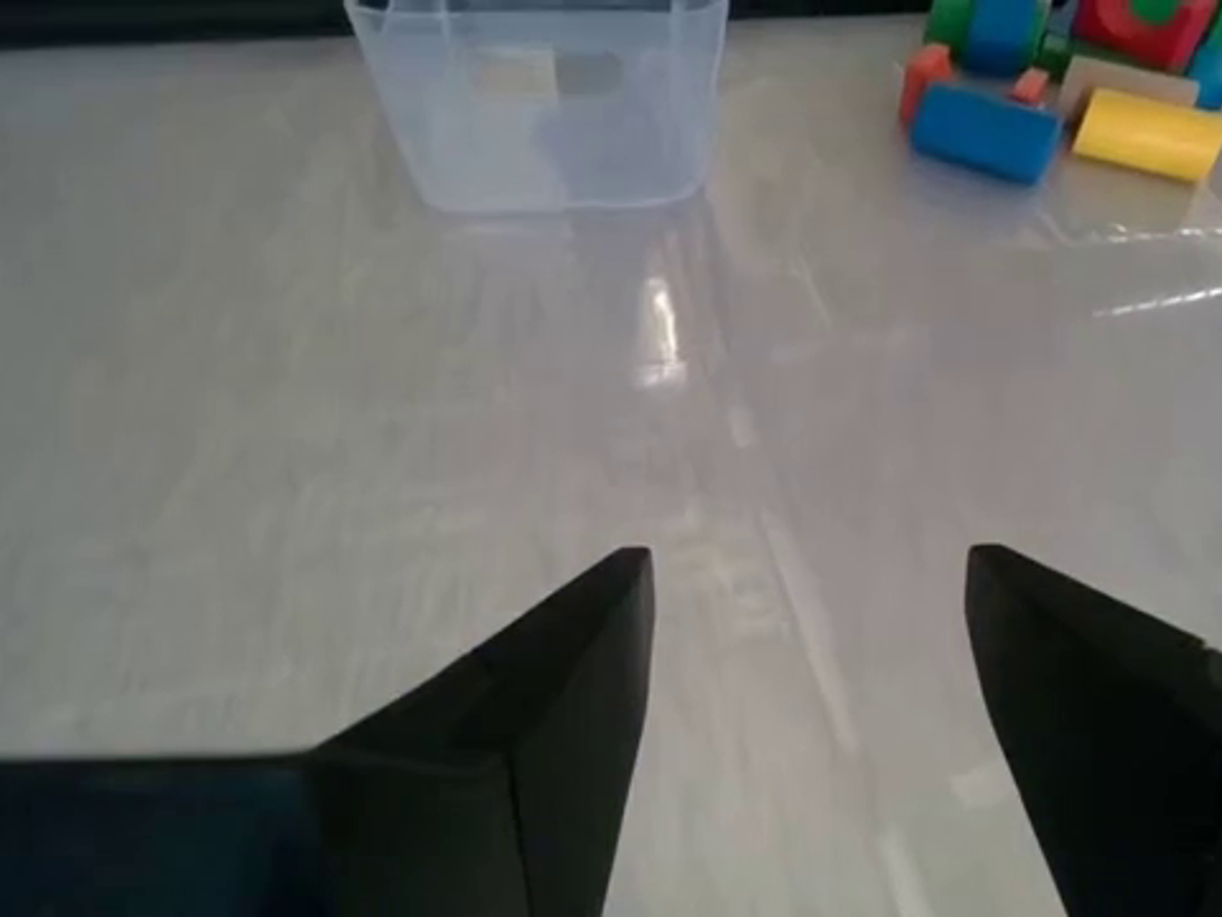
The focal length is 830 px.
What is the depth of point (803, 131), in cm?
41.4
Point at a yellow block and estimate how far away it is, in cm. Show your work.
Position in the image: (1146, 136)
Edges: (1085, 119), (1221, 151)
Size in the image = √((1221 − 1085)² + (151 − 119)²) = 140 px
Physical size ≈ 6.3 cm
Distance from the camera = focal length × physical size / size in the image = 830 × 6.3 / 140 = 37.4 cm
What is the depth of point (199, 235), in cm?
33.1
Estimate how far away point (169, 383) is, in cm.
27.5
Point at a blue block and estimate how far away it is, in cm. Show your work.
Position in the image: (994, 136)
Edges: (917, 115), (1052, 152)
Size in the image = √((1052 − 917)² + (152 − 115)²) = 140 px
Physical size ≈ 6.4 cm
Distance from the camera = focal length × physical size / size in the image = 830 × 6.4 / 140 = 37.9 cm
